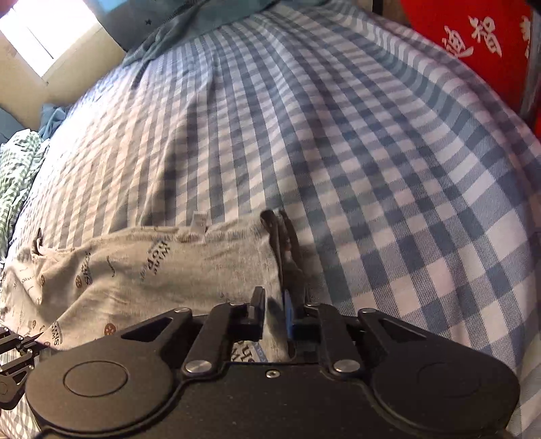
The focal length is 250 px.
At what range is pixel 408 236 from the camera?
17.5cm

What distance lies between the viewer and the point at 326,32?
0.35 m

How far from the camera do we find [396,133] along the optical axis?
0.22m

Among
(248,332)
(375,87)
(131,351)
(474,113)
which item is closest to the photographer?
(131,351)

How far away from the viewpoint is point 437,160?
19.2 centimetres

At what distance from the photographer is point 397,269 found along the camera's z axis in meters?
0.17

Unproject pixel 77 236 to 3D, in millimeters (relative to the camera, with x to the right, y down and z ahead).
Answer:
(-322, 6, 325)

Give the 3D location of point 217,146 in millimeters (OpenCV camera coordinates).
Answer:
(-67, -104, 285)

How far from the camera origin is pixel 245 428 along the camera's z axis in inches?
1.48

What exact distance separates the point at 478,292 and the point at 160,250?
26.9 centimetres

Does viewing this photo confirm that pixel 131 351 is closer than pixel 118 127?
Yes

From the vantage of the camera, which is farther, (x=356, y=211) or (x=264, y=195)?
(x=264, y=195)

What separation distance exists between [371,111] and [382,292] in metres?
0.19

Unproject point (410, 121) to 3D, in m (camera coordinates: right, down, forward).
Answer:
(0.144, -0.117, 0.218)

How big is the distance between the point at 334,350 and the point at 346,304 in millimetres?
115

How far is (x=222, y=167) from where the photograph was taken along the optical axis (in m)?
0.27

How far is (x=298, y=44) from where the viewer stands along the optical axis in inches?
13.23

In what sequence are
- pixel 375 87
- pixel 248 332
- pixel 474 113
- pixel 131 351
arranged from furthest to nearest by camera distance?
pixel 375 87, pixel 474 113, pixel 248 332, pixel 131 351

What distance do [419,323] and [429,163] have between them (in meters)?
0.14

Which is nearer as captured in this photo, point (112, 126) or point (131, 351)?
point (131, 351)

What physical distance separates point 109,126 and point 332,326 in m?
0.64

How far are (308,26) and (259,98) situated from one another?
0.863 ft

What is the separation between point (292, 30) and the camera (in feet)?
1.27
